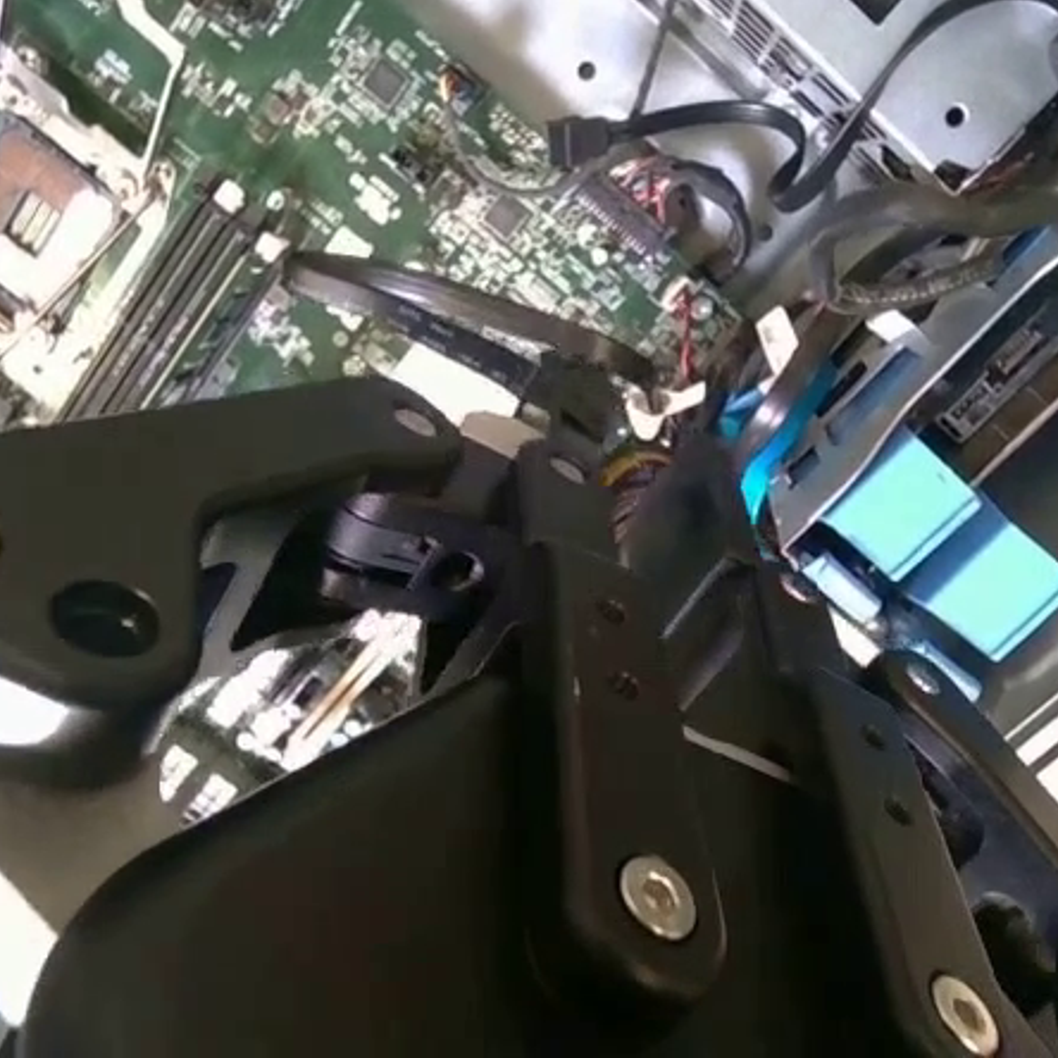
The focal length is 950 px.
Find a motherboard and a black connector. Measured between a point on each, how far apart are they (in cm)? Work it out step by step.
Motherboard: pixel (103, 115), depth ~ 32.2 cm
Black connector: pixel (580, 139), depth ~ 28.9 cm
Gap in the image plane ~ 16.6 cm
Depth gap = 32.2 - 28.9 = 3.3 cm
Straight-line distance = sqrt(gap in the image plane**2 + depth gap**2) = sqrt(16.6**2 + 3.3**2) = 16.9 cm
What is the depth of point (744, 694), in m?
0.101
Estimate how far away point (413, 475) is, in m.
0.104
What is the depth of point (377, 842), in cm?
6.6
